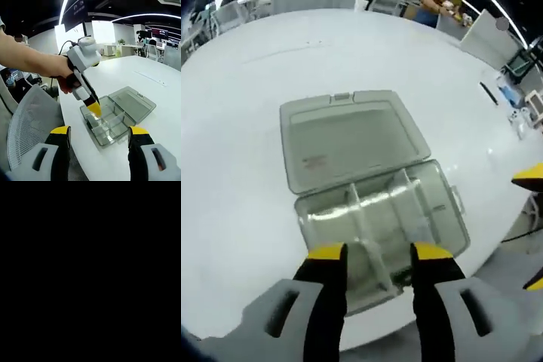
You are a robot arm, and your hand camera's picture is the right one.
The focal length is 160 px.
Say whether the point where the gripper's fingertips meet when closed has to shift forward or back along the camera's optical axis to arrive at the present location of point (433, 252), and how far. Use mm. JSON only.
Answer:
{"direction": "back", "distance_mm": 40}

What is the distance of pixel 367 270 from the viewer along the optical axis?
0.164 m

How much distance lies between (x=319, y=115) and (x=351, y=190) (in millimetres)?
106

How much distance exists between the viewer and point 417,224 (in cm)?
15.1

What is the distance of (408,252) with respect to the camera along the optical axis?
18.0 cm

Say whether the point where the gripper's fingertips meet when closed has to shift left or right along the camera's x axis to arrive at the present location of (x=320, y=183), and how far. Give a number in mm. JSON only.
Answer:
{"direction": "left", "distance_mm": 48}

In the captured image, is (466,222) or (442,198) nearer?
(442,198)

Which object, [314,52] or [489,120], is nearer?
[314,52]

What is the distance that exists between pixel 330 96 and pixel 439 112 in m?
0.220

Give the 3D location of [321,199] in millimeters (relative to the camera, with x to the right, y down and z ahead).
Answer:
(-41, 19, 158)

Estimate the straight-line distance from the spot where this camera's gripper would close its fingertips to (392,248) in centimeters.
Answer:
6.8

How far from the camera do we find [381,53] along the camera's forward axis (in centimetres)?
31.9

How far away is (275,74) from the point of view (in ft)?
0.760

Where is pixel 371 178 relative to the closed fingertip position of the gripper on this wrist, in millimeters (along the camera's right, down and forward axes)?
(2, -49, 36)

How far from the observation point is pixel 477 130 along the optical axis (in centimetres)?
29.5

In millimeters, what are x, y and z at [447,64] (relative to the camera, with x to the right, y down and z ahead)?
(293, -417, 399)

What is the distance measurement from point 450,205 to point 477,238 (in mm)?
120

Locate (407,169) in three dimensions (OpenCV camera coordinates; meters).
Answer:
(0.050, -0.013, 0.171)

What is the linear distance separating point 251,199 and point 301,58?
306 mm

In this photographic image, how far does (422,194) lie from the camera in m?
0.206

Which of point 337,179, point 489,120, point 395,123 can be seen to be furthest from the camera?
point 489,120

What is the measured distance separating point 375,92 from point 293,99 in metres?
0.131

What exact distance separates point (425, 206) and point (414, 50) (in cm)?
50.1

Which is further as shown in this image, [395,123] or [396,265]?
[395,123]

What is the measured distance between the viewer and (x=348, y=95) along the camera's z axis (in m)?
0.192

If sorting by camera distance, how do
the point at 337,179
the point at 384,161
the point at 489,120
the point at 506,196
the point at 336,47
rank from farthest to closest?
the point at 489,120
the point at 336,47
the point at 506,196
the point at 384,161
the point at 337,179

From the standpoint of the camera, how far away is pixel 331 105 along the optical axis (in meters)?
0.190
